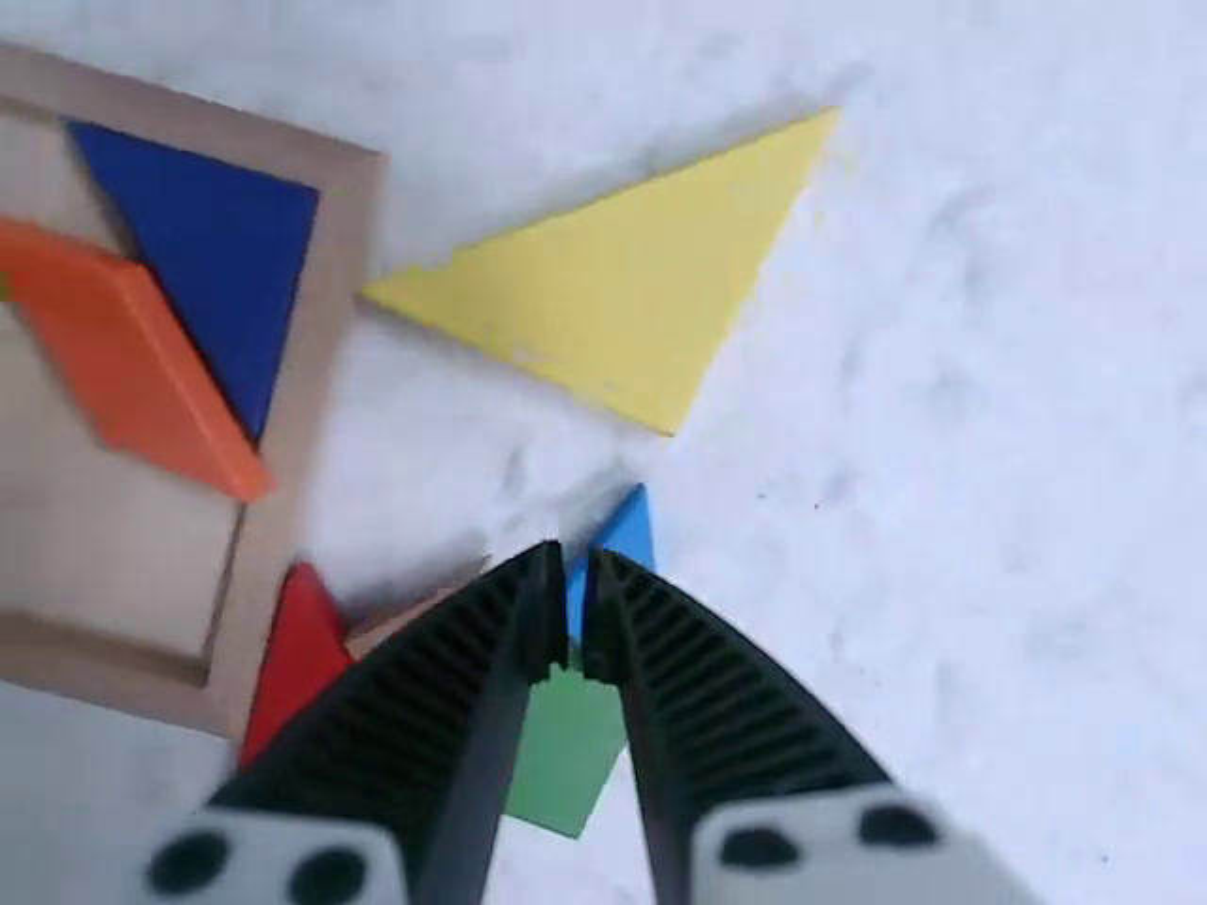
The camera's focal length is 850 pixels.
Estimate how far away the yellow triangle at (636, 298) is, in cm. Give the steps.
Real span ~ 4.7 cm
Opposite edges: (598, 198), (683, 422)
Span in the image = sqrt((683 - 598)**2 + (422 - 198)**2) = 240 px
Depth = focal length * real span / span in the image = 850 * 4.7 / 240 = 16.6 cm
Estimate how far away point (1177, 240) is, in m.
0.174
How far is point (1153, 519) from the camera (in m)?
0.182
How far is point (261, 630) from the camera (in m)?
0.176
